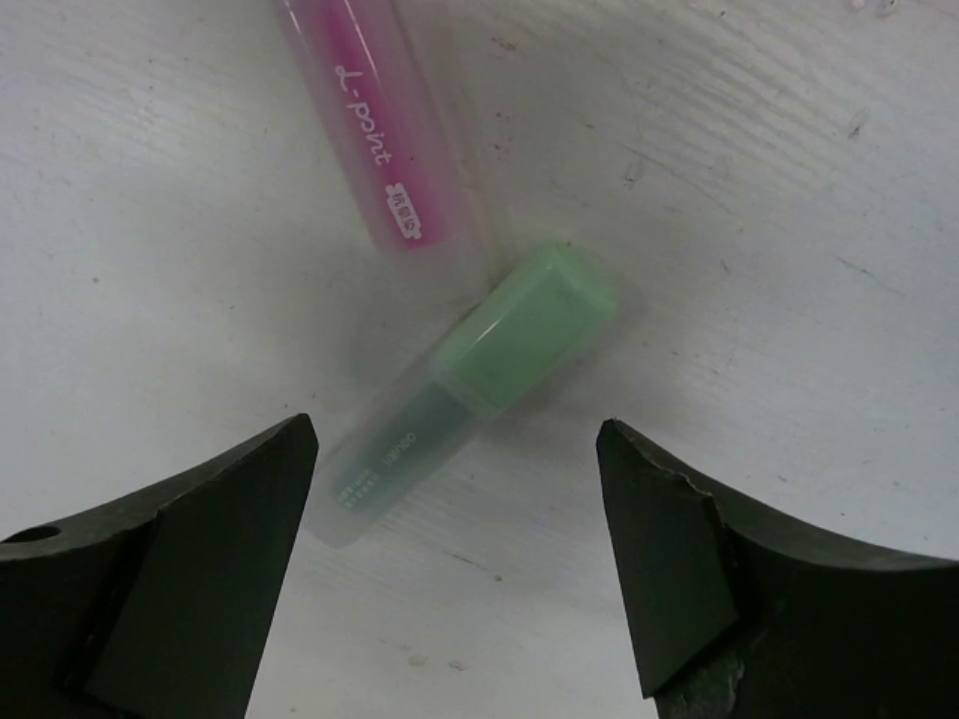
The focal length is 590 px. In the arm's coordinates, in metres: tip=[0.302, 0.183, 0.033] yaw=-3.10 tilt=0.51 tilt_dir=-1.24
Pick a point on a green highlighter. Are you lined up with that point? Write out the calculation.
Green highlighter: pixel (544, 315)
Going straight down, the gripper lands at: (457, 428)
Error right in the picture: about 0.021 m
Error up in the picture: about 0.031 m
Picture right, in the arm's axes = (cos(yaw), sin(yaw)) = (cos(-3.10), sin(-3.10)) = (-0.999, -0.042)
Picture up, in the arm's axes = (-sin(yaw), cos(yaw)) = (0.042, -0.999)
Move = error right * picture right + error up * picture up = 0.021 * (-0.999, -0.042) + 0.031 * (0.042, -0.999) = (-0.020, -0.032) m
New position = tip + move = (0.302, 0.183) + (-0.020, -0.032) = (0.282, 0.151) m
Distance to move = sqrt((-0.020)^2 + (-0.032)^2) = 0.038 m
Lined up (within 0.02 m)? 0.038 >= 0.02, so no
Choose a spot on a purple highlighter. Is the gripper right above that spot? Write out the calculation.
Purple highlighter: pixel (351, 45)
Going straight down, the gripper lands at: (457, 428)
Error right in the picture: about -0.020 m
Error up in the picture: about 0.088 m
Picture right, in the arm's axes = (cos(yaw), sin(yaw)) = (cos(-3.10), sin(-3.10)) = (-0.999, -0.042)
Picture up, in the arm's axes = (-sin(yaw), cos(yaw)) = (0.042, -0.999)
Move = error right * picture right + error up * picture up = -0.020 * (-0.999, -0.042) + 0.088 * (0.042, -0.999) = (0.024, -0.087) m
New position = tip + move = (0.302, 0.183) + (0.024, -0.087) = (0.326, 0.096) m
Distance to move = sqrt(0.024^2 + (-0.087)^2) = 0.090 m
Lined up (within 0.02 m)? 0.090 >= 0.02, so no
